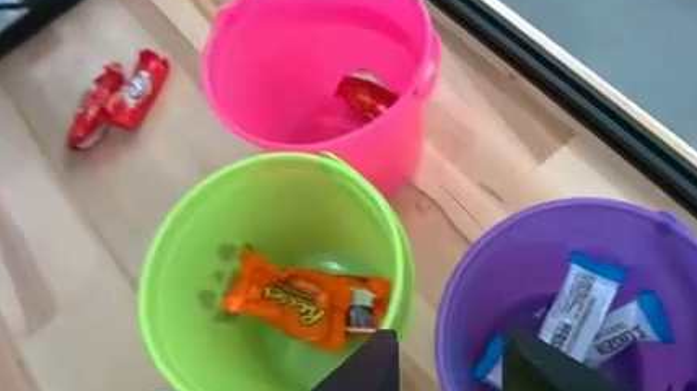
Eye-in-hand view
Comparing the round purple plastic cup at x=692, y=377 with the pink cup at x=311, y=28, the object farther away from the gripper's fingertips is the pink cup.
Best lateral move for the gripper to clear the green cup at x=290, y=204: right.
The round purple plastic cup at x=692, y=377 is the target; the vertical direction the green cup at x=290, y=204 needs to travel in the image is down.
